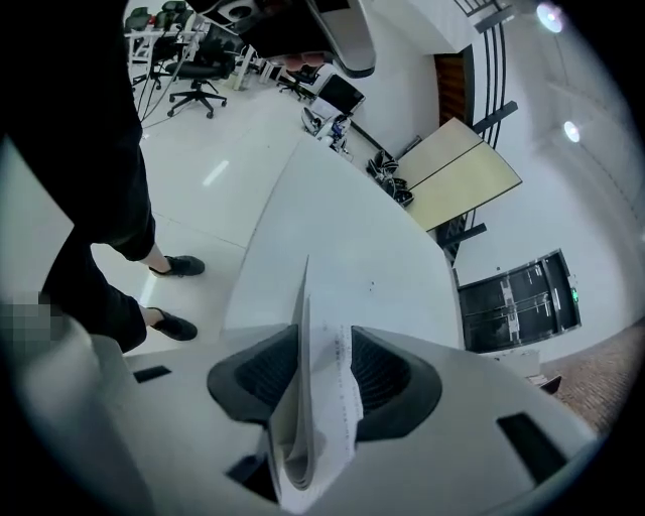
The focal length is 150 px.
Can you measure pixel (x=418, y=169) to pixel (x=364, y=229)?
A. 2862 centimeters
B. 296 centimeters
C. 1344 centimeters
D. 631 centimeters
B.
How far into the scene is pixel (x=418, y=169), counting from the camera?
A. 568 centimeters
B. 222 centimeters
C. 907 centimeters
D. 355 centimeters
B.
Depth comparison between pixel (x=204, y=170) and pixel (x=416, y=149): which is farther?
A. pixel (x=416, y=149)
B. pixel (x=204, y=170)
A.
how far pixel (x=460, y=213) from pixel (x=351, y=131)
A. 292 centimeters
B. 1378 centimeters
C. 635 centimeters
A.
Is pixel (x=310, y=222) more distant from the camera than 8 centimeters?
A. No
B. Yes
B.
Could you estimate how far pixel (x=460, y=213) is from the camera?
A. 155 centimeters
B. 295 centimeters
A.
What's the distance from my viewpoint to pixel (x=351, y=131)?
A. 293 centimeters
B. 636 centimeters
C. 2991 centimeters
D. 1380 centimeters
A.
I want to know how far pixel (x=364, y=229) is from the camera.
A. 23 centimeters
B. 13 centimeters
A.
